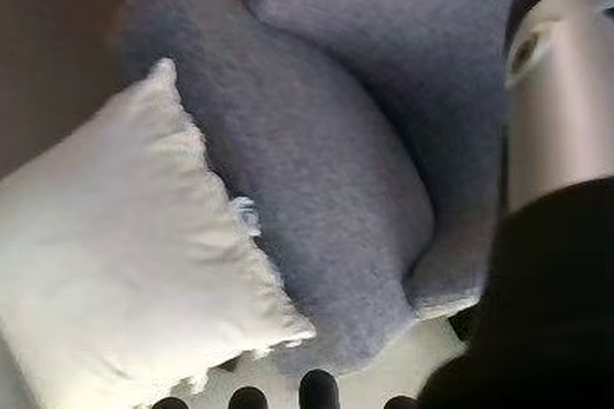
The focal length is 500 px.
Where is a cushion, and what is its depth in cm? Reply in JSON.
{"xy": [115, 272], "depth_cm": 57.2}
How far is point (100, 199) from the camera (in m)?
0.577
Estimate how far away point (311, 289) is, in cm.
63.6
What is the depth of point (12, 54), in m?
0.925
